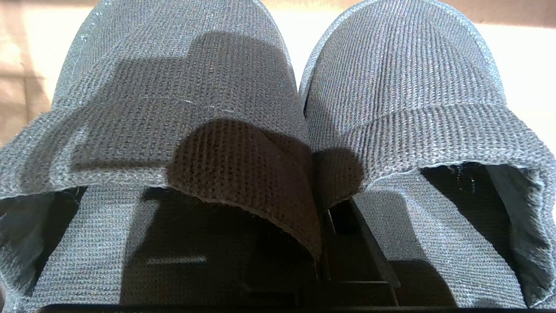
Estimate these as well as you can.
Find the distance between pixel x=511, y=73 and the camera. 48.2 cm
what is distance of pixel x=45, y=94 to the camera 47.4 cm
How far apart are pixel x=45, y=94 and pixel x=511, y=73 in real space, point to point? 80.4 cm
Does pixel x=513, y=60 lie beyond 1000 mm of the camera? no
